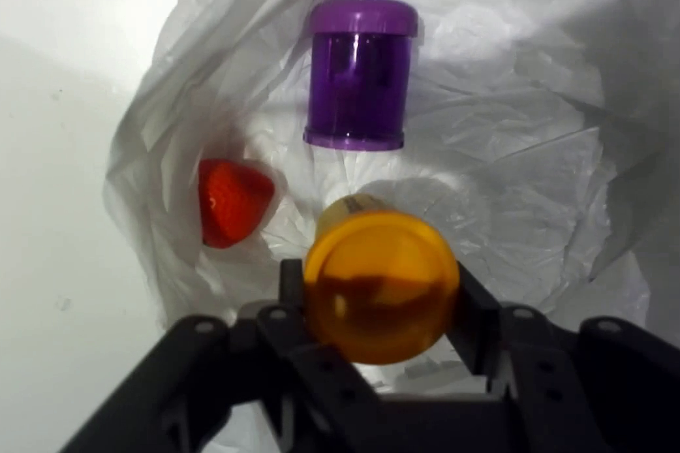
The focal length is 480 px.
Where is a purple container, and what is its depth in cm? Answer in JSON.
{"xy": [365, 29], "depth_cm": 18.3}
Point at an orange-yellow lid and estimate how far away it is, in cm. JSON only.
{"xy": [382, 271], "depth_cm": 14.9}
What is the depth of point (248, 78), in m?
0.214
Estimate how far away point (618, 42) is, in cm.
20.9
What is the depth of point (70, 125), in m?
0.252
